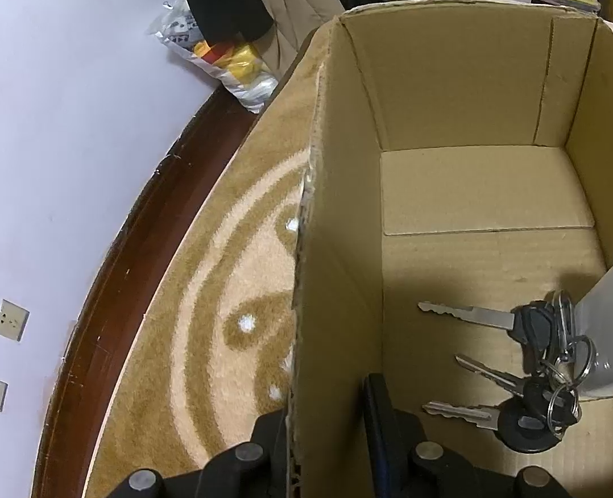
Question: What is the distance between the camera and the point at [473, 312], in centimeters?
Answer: About 16.2 centimeters.

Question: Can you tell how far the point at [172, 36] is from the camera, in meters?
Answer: About 0.799 meters.

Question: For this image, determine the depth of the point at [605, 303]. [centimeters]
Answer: About 10.3 centimeters.

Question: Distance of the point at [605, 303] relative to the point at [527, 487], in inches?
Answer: About 3.7 inches.

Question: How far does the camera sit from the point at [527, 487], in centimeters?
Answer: About 5.1 centimeters.

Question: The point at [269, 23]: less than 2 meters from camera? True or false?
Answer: True.

